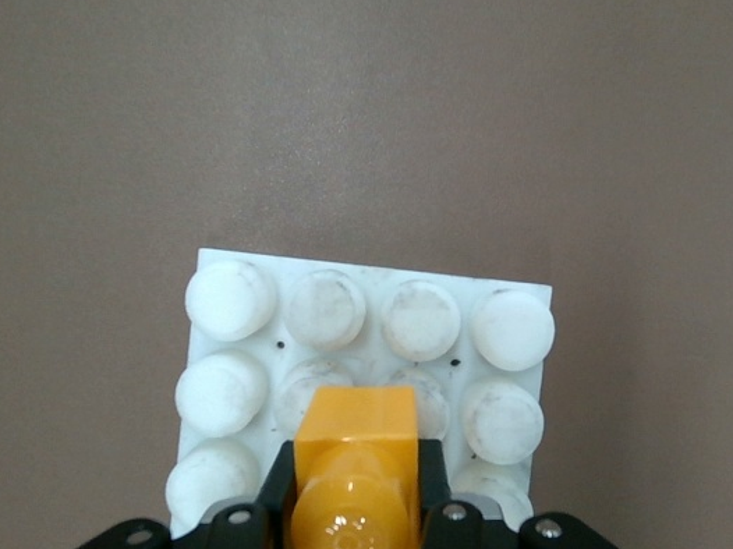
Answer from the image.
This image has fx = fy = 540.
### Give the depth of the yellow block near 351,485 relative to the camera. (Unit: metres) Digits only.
0.122

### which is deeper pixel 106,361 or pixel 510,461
pixel 106,361

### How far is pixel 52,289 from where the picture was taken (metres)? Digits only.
0.203

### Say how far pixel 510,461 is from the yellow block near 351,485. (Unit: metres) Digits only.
0.075

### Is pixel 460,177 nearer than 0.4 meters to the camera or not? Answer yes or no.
yes

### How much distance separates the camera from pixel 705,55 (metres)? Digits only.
0.196

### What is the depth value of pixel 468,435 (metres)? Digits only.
0.174

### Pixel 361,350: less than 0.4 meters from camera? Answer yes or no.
yes

